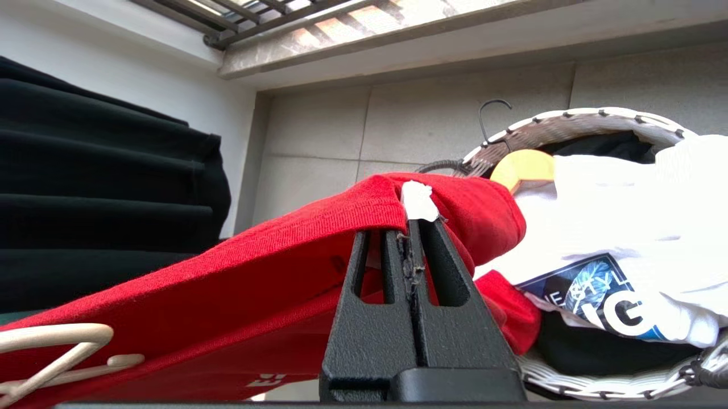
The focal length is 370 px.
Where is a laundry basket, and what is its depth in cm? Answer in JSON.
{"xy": [554, 126], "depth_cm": 51.0}
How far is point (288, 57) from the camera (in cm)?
111.5
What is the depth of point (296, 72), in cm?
119.9
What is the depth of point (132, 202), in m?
0.59
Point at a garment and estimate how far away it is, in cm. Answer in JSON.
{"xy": [615, 257], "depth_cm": 42.0}
